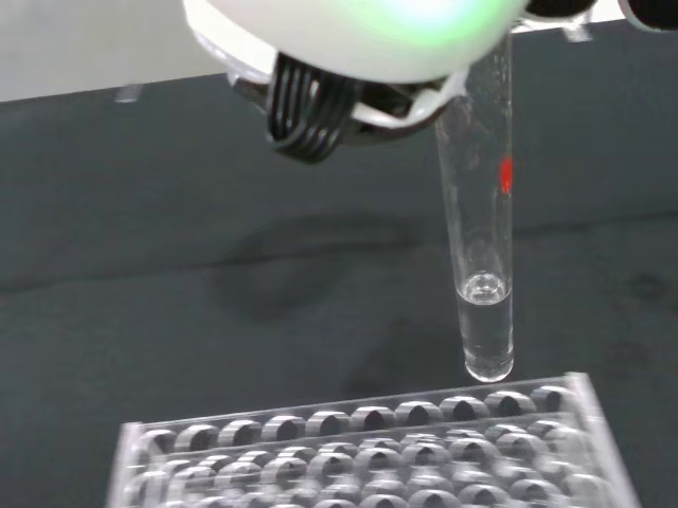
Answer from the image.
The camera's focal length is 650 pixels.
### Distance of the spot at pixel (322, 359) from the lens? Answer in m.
0.464m

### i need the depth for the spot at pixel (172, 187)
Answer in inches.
24.9in

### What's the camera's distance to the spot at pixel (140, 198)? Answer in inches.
24.7in

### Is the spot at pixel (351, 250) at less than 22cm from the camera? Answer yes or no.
no

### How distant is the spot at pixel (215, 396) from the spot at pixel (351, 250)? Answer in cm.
16.5cm

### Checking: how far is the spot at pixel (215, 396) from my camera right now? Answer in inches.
17.8in

